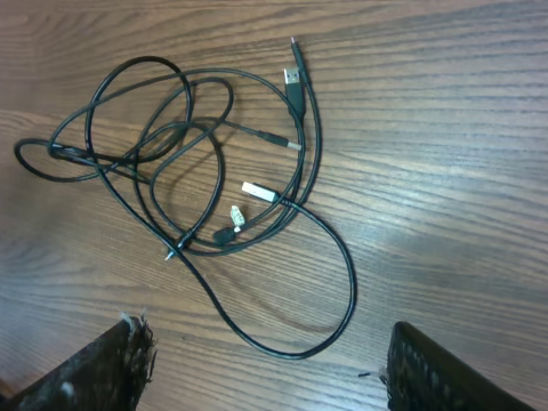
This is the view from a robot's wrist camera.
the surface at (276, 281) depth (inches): 12.8
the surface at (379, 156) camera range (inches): 11.5
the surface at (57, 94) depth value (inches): 17.4
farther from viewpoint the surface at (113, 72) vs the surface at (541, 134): surface at (113, 72)
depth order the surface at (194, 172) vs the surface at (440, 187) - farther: surface at (194, 172)
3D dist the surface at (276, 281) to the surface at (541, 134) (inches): 8.9
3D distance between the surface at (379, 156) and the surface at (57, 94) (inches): 15.2
